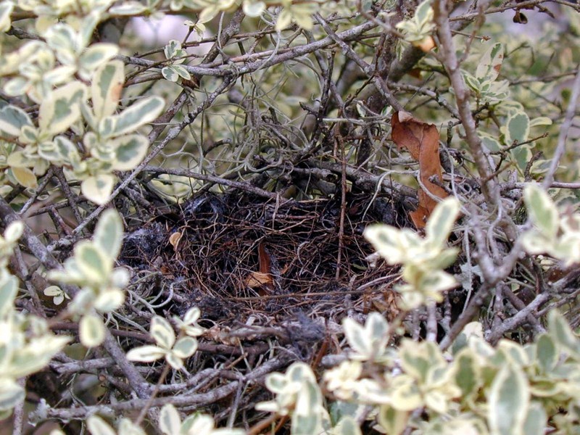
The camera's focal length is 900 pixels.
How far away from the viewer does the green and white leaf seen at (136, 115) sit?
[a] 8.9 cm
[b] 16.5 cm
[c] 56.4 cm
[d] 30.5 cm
d
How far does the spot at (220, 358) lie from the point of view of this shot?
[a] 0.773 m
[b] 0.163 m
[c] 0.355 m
c
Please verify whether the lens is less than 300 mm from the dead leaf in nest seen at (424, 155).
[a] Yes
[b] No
b
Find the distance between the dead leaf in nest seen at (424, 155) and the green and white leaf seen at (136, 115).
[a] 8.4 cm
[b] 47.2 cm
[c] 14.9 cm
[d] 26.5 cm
c
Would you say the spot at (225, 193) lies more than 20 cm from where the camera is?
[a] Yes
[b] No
a
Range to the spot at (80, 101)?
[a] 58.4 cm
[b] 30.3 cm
b
